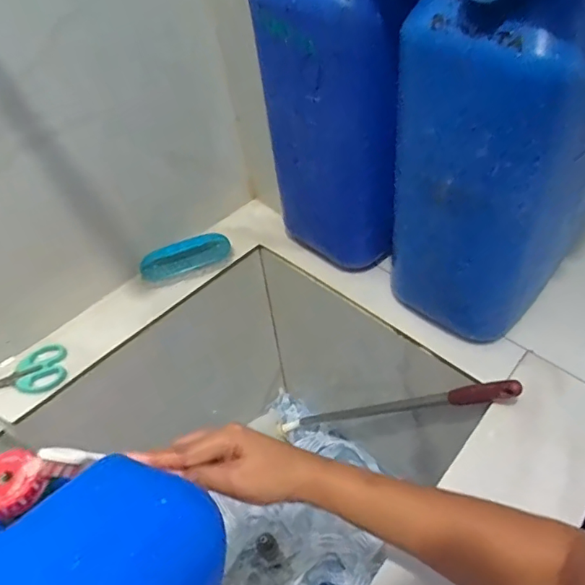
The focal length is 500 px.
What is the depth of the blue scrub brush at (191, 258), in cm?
70.7
